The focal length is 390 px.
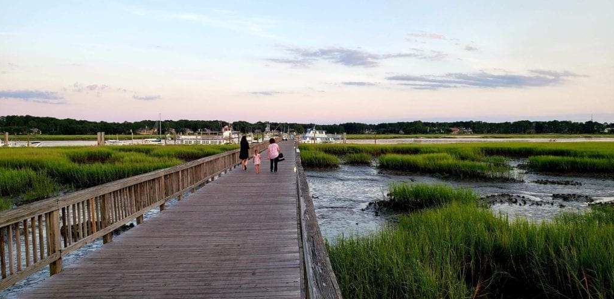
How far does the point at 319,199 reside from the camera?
16.1 meters

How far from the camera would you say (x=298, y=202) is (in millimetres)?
7772

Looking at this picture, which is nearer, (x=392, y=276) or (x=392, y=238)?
(x=392, y=276)

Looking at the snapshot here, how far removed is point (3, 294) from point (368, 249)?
583 cm

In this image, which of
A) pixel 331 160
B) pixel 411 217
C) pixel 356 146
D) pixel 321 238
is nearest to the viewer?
pixel 321 238

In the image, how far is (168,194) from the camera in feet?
31.6

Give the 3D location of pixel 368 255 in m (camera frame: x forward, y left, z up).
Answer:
(6.46, -1.03, -1.77)

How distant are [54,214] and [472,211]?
8.59 m

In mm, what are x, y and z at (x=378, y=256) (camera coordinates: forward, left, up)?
(6050, -1124, -1672)

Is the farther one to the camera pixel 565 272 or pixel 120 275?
pixel 565 272

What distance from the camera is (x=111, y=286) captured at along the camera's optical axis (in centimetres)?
436

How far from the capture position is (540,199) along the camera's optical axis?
15.5m

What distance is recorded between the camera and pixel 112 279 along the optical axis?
4548mm

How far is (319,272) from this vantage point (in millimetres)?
2773

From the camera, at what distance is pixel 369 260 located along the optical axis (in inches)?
242

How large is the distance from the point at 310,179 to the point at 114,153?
52.6 ft

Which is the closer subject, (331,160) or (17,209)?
(17,209)

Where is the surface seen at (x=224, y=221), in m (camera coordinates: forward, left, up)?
(7.58, 1.61, -1.41)

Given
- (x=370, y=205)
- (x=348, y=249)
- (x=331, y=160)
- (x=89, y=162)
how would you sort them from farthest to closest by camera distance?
(x=331, y=160)
(x=89, y=162)
(x=370, y=205)
(x=348, y=249)

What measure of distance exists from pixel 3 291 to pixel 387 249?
6.27m

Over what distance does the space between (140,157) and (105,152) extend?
5.45 m

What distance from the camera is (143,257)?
5.38 meters

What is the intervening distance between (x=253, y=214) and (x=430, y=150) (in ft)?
100
